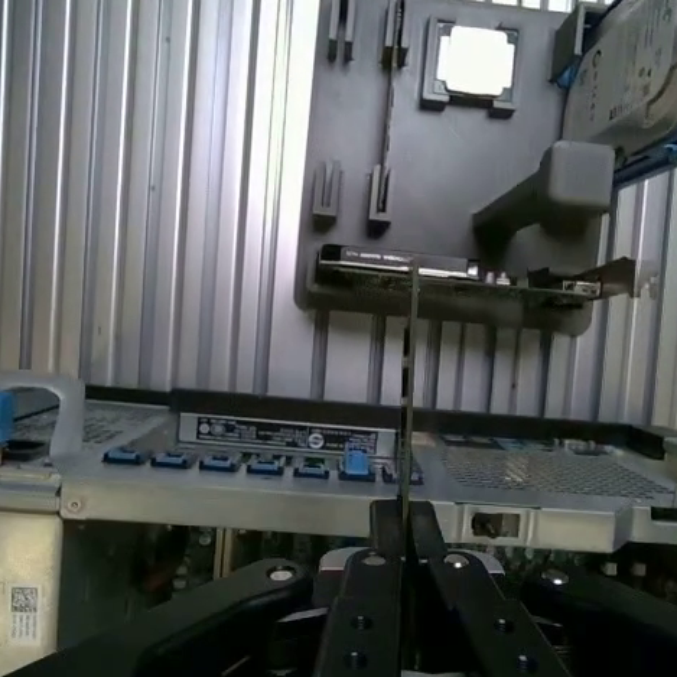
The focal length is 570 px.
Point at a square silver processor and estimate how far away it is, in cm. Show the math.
Pixel: (475, 65)
Opposite edges: (439, 58), (513, 65)
Span in pixels = sqrt((513 - 439)^2 + (65 - 58)^2) = 74 px
True span ≈ 4.9 cm
Depth = focal length * true span / span in pixels = 570 * 4.9 / 74 = 37.7 cm
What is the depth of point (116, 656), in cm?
7.7
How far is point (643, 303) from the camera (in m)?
0.402
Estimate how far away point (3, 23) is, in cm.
37.1
